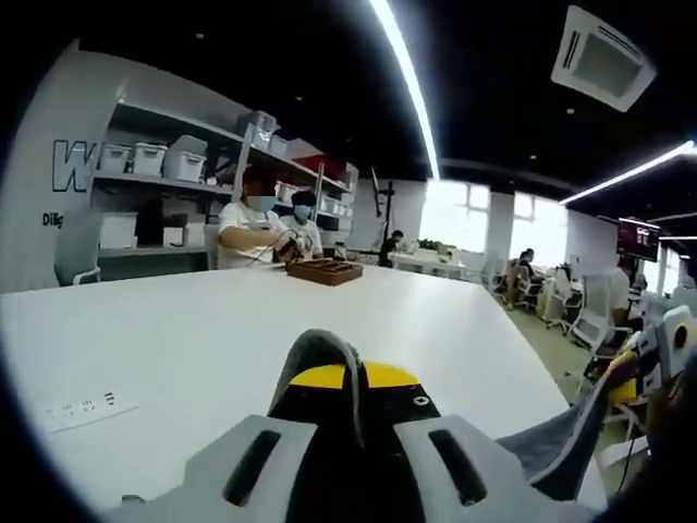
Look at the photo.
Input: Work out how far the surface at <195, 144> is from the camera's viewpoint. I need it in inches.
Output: roughly 57.1in
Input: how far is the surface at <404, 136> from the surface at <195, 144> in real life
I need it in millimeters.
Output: roughly 3346mm
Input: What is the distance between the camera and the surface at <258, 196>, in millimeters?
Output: roughly 1219mm
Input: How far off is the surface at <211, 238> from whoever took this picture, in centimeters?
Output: roughly 119.6cm
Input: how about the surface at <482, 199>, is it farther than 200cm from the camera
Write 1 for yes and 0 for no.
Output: 1
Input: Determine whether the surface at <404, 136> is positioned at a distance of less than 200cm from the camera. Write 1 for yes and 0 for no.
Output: 0
